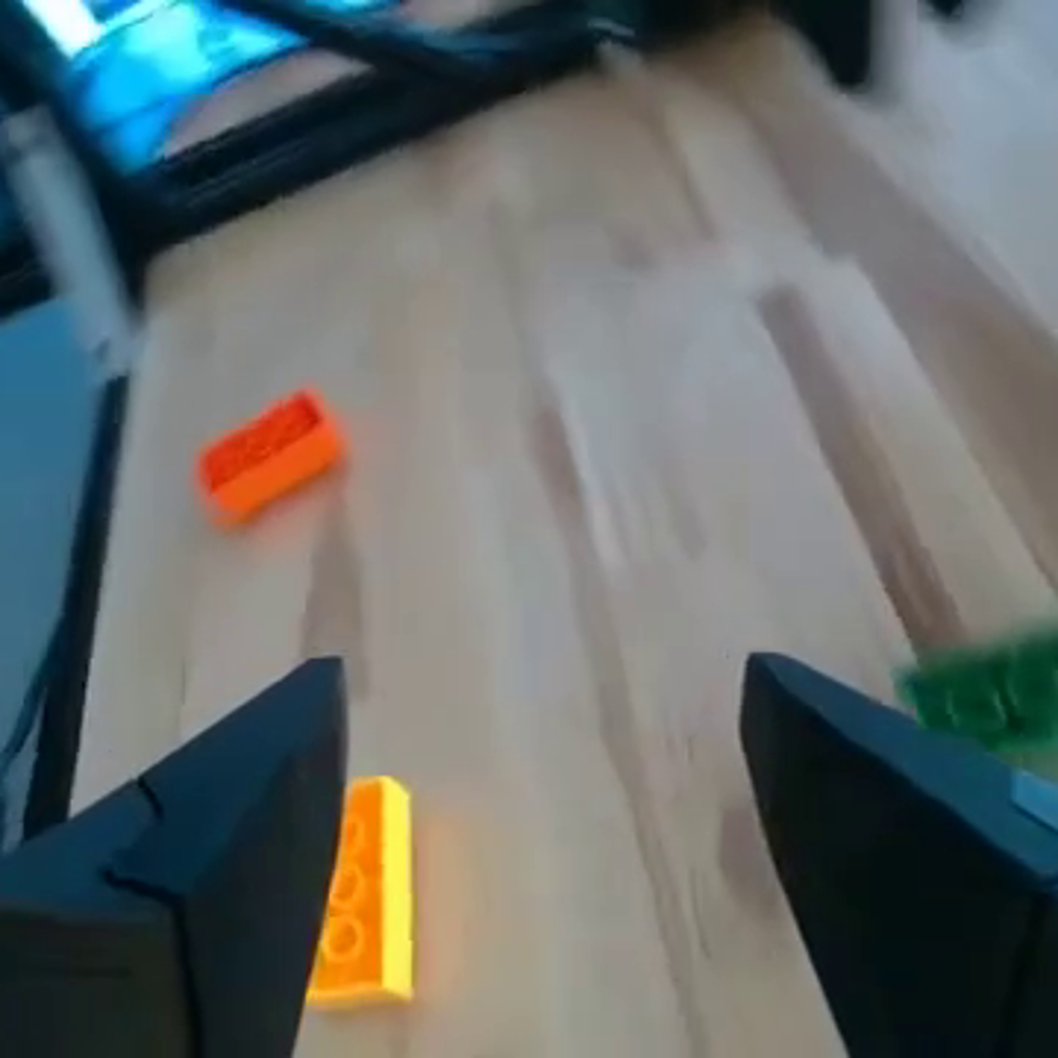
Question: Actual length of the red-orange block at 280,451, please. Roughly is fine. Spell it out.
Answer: Six centimetres.

